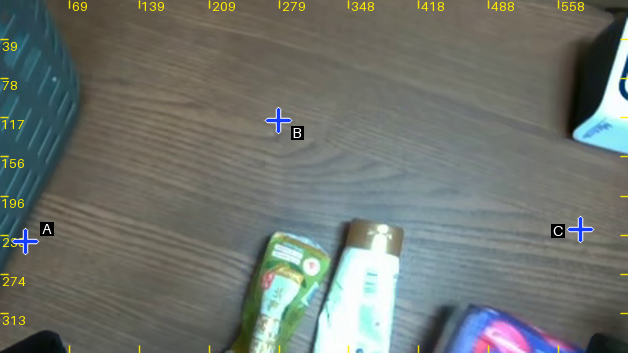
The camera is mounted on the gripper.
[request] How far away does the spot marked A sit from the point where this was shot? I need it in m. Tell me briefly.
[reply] About 0.43 m from the camera.
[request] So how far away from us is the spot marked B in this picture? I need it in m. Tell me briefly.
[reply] I'd say 0.48 m.
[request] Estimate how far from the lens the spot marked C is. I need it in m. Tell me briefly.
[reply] Approximately 0.49 m.
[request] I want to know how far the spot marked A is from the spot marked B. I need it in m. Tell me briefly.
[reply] approx 0.25 m
